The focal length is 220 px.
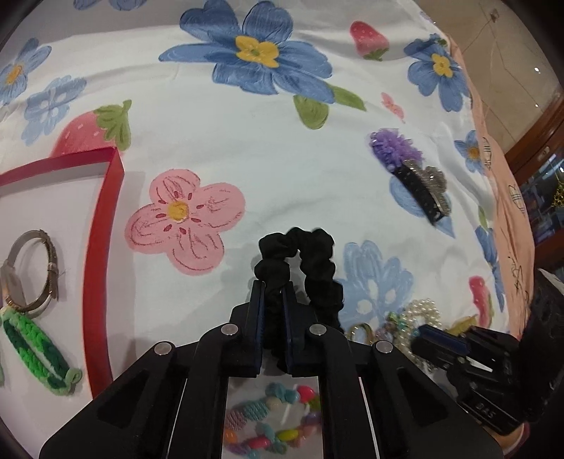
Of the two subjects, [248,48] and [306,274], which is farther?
[248,48]

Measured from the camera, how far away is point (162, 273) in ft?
0.39

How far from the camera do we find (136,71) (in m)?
0.17

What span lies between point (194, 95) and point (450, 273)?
0.36 m

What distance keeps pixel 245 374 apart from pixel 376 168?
0.819 ft

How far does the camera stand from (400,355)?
0.191 feet

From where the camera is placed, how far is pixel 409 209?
0.714 ft

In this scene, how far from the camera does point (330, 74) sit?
1.015 feet

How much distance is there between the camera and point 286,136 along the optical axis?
0.20 meters

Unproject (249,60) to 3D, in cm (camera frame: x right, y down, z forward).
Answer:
(-3.2, -25.2, 24.5)

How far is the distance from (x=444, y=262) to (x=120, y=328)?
1.058 feet

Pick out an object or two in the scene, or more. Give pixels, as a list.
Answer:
- colourful bead bracelet [271,424]
- watch [28,272]
- green braided bracelet [35,353]
- black scrunchie [300,268]

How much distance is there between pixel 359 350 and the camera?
6.9 cm

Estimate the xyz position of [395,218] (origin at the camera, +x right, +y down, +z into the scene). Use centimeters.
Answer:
(12.9, -1.4, 20.1)

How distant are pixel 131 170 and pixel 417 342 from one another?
269mm

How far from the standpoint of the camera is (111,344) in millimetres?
89

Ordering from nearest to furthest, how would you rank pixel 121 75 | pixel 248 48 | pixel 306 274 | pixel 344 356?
1. pixel 344 356
2. pixel 306 274
3. pixel 121 75
4. pixel 248 48

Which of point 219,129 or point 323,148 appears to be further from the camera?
point 323,148
